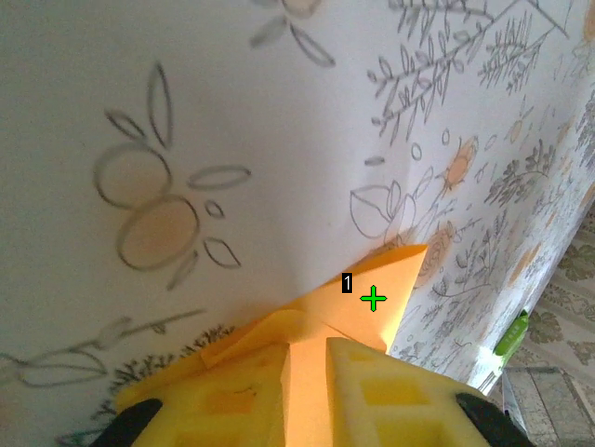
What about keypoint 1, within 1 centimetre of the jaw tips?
nope
